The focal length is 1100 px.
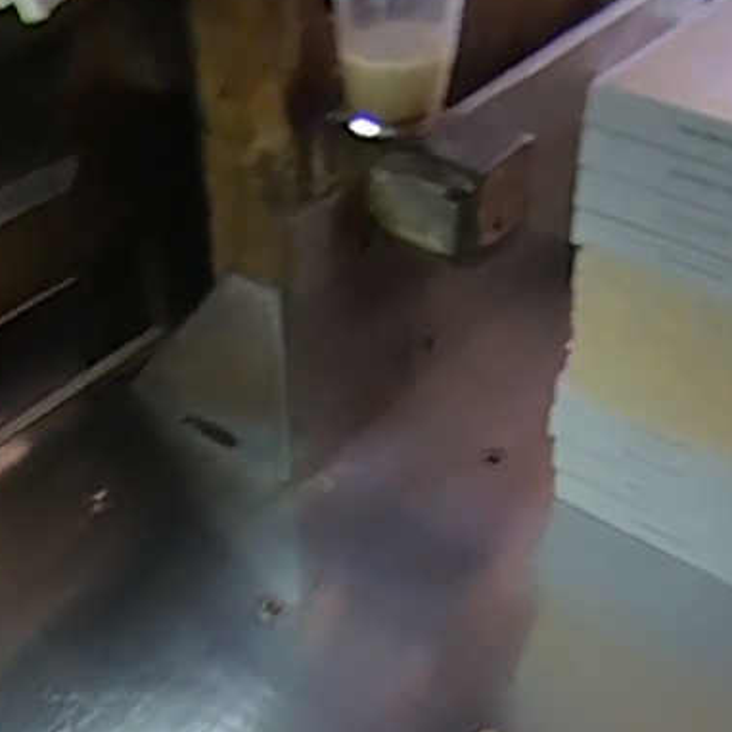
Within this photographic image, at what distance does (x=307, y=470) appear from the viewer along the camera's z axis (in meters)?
0.639

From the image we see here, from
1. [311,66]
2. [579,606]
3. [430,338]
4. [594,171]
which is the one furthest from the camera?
[430,338]

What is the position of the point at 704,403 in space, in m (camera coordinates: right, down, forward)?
(0.160, 0.018, 0.526)

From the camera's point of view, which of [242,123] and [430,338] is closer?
[242,123]

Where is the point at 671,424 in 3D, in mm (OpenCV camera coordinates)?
(151, 29, 548)

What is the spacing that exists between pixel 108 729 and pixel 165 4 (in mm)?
360

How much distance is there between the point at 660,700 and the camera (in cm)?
60.6

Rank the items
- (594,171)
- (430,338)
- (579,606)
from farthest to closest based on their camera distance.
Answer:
(430,338), (579,606), (594,171)

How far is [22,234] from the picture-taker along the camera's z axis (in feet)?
2.376

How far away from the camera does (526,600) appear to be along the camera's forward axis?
627mm

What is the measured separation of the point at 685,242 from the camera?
49.8 centimetres

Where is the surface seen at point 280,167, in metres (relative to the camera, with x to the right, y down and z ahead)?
(-0.046, -0.108, 0.599)

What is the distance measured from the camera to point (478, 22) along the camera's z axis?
2.505ft

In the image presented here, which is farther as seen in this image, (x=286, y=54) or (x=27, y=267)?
(x=27, y=267)

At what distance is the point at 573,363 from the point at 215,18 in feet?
0.844

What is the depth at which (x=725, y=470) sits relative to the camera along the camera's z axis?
1.807 feet

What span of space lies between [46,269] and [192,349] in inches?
6.08

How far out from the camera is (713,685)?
59.9 cm

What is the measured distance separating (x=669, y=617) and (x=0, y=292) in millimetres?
472

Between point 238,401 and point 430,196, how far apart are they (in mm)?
176

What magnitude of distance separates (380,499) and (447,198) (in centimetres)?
19.0

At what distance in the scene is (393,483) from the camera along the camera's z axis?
654mm

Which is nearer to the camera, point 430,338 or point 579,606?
point 579,606
